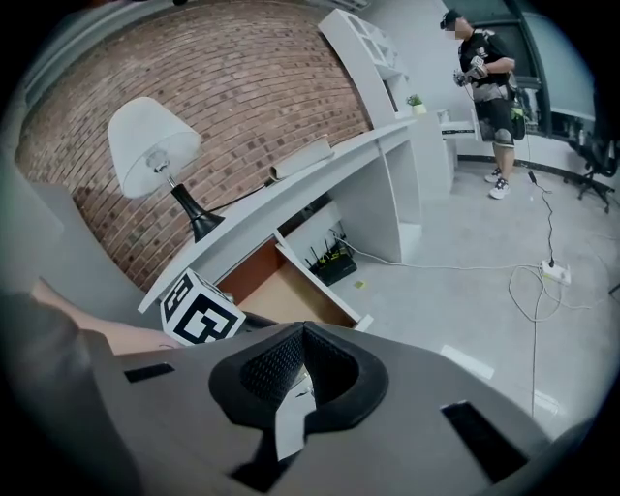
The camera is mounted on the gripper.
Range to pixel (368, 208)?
74.1 cm
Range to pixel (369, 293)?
79.5 cm
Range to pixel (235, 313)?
13.9 cm
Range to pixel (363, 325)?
20.1 cm
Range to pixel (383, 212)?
68.0 cm
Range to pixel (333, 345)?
6.9 cm
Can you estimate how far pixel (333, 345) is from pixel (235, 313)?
11.5 cm
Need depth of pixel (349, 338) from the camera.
7.6 cm
